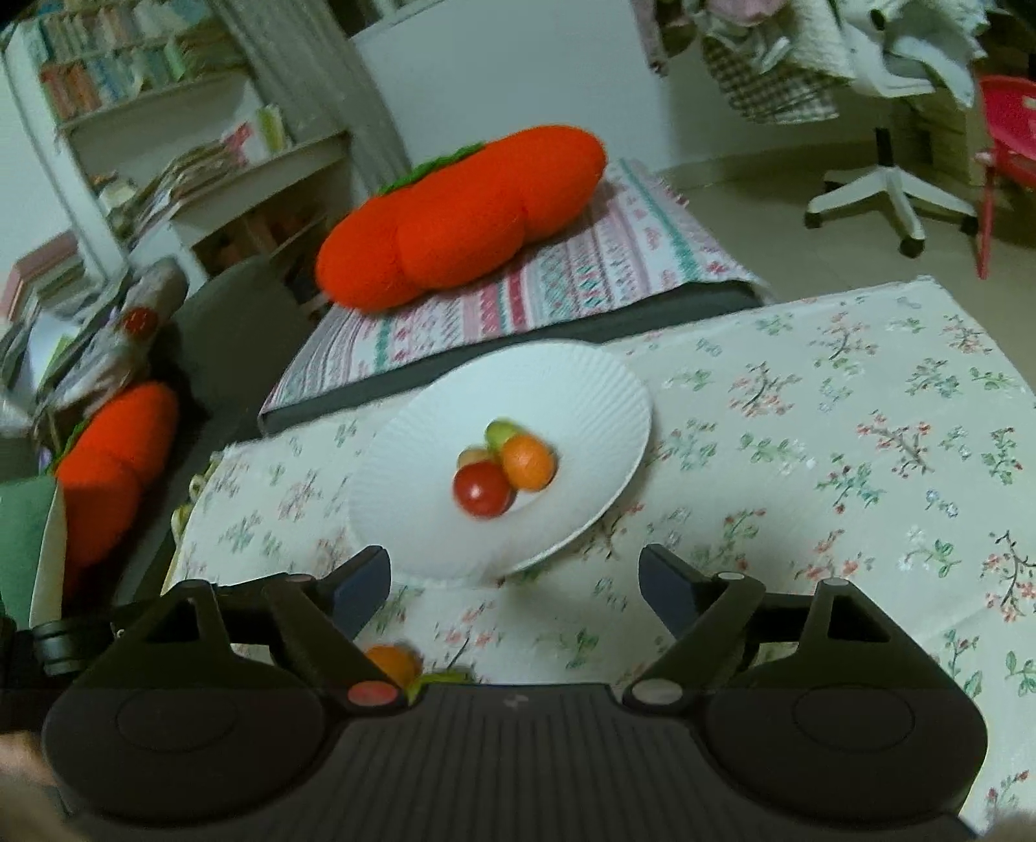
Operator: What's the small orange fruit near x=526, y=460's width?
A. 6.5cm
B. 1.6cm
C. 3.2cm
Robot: C
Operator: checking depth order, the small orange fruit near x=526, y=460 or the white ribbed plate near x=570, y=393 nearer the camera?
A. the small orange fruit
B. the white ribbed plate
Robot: A
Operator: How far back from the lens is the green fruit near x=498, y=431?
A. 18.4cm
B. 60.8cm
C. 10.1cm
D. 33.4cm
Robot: D
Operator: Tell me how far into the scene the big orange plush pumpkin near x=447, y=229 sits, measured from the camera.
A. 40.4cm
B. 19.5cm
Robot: A
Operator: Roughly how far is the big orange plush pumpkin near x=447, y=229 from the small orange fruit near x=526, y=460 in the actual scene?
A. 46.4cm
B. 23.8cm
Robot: B
